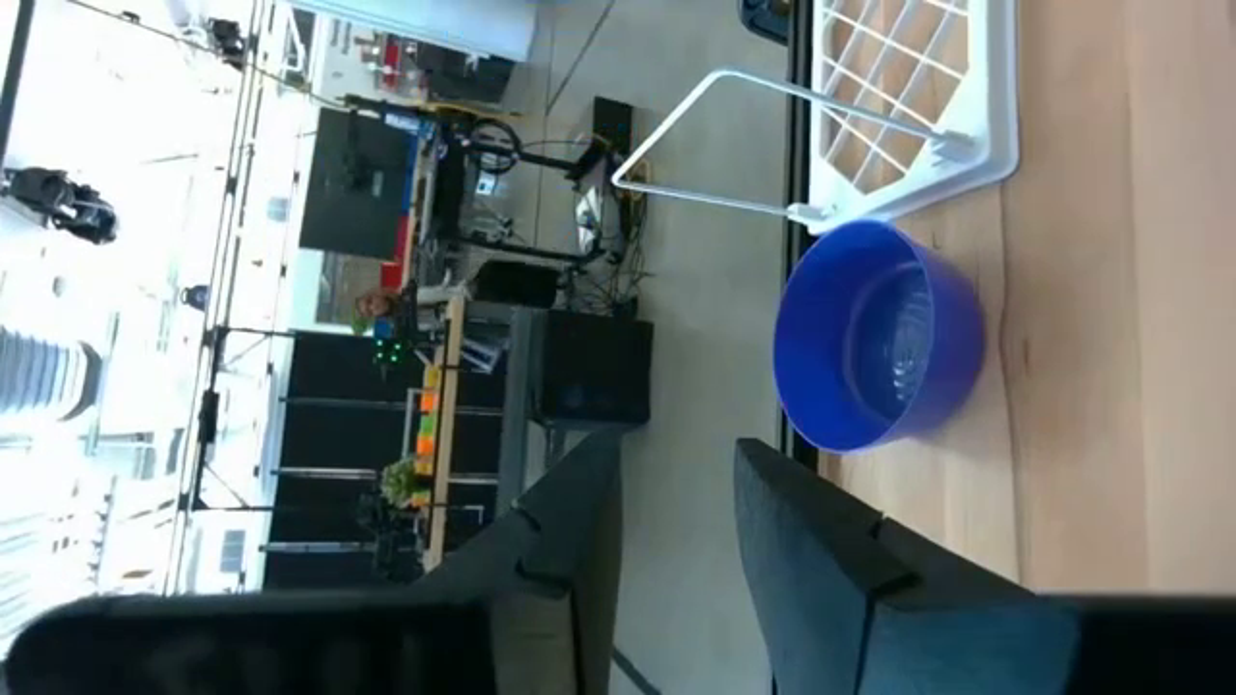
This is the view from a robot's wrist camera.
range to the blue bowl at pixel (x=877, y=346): 14.0in
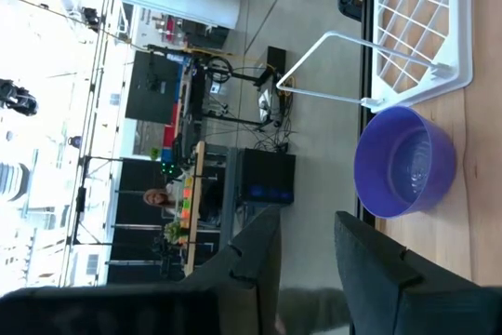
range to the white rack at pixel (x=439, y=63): 11.4in
